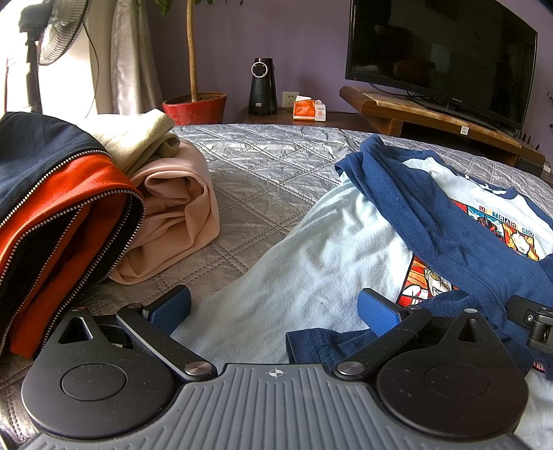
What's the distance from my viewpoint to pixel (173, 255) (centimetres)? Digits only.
14.6
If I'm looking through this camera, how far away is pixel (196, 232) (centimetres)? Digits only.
15.8
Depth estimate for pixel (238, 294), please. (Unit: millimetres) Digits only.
127
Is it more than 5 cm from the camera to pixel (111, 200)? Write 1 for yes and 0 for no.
1
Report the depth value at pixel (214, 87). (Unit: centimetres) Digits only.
134.2
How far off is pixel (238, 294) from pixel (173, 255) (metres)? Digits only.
0.055
